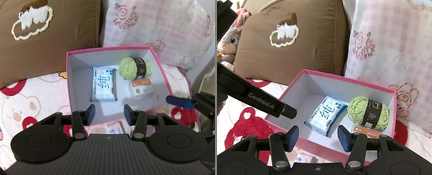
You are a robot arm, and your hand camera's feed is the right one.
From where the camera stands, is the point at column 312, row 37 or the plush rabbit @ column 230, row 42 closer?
point at column 312, row 37
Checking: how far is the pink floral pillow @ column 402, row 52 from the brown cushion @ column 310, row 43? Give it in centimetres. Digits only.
25.1
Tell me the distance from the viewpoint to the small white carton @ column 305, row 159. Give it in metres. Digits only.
0.269
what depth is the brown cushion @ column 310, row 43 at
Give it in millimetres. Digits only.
349
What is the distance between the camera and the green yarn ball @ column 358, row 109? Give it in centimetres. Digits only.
31.3
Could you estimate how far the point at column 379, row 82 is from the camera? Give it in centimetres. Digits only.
31.7
